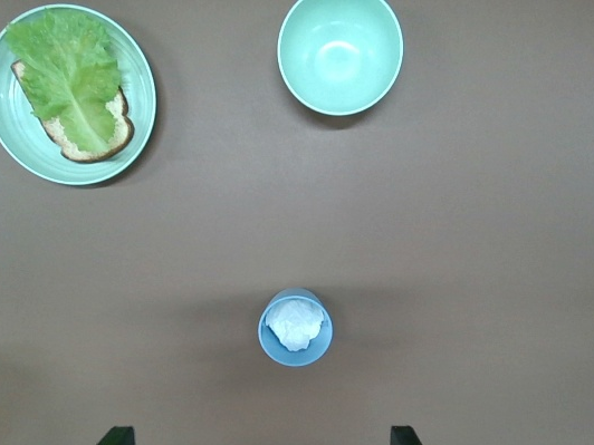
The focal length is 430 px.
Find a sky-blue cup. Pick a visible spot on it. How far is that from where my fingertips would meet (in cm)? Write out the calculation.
Where the fingertips would meet: at (264, 436), depth ≈ 16.4 cm
Sky-blue cup: at (302, 357), depth ≈ 50.8 cm
Ahead = object depth - fingertip depth = 50.8 - 16.4 = 34.4 cm
Right of the fingertips ≈ 2.3 cm
Down from the fingertips ≈ 3.7 cm
Straight-line distance = √(ahead² + right² + down²) = √(34.4² + 2.3² + 3.7²) = 34.7 cm
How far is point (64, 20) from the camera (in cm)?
48.4
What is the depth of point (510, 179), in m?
0.540
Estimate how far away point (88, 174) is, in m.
0.527
